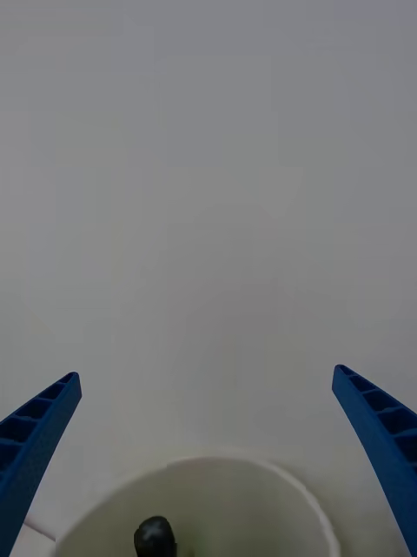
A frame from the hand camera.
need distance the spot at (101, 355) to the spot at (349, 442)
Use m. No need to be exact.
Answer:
0.25 m
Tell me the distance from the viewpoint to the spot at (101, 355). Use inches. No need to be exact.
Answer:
14 in
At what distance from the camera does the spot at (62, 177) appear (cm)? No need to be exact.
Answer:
34 cm
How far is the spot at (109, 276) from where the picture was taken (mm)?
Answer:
341 mm
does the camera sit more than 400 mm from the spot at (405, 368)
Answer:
no
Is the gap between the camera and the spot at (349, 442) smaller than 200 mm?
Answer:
no
